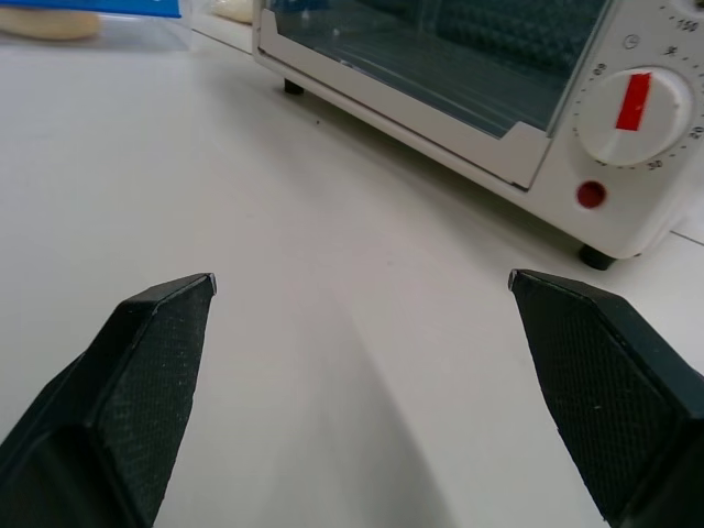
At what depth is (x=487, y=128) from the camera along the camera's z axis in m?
0.235

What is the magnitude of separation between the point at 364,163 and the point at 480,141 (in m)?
0.078

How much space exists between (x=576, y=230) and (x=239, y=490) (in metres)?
0.193

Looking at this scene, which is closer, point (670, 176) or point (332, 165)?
point (670, 176)

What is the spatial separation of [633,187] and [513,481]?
0.467ft

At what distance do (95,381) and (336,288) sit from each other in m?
0.123

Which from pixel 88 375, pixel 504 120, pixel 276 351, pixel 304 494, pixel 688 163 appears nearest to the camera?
pixel 88 375

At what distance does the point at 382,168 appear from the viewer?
0.281 metres

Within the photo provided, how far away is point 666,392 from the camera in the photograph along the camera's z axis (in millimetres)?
58

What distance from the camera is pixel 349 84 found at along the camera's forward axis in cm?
28.6

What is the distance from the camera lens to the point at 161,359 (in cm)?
7.3

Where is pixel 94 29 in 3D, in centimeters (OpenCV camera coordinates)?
(-21.3, -19.7, 36.4)

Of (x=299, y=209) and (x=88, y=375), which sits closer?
(x=88, y=375)

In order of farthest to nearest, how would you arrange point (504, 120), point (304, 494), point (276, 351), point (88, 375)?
point (504, 120), point (276, 351), point (304, 494), point (88, 375)

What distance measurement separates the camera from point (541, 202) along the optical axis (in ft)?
0.729

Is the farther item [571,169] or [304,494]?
[571,169]

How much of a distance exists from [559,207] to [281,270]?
142 millimetres

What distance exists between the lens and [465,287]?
0.192 meters

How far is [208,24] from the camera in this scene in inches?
21.23

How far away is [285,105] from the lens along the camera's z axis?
352mm

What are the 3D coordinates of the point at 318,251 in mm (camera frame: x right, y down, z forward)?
(-12, -5, 198)

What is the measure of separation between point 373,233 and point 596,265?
0.394 feet

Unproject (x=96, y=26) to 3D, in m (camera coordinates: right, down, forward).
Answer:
(-0.211, -0.199, 0.364)
